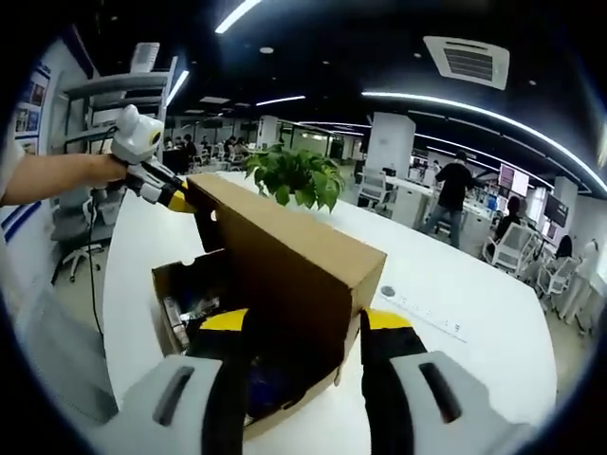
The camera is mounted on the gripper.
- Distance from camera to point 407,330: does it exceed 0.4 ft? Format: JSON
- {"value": false}
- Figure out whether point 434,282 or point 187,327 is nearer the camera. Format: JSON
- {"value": "point 187,327"}
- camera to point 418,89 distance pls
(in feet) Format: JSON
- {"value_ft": 8.1}
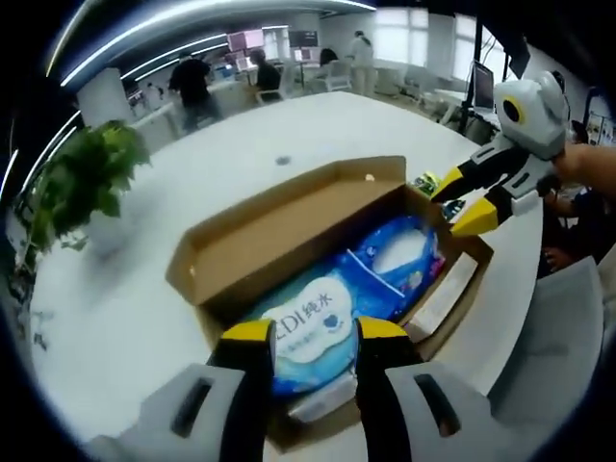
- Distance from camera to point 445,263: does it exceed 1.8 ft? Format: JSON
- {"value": false}
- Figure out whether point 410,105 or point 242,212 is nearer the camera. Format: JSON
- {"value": "point 242,212"}
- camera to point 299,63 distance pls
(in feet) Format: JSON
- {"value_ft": 8.9}
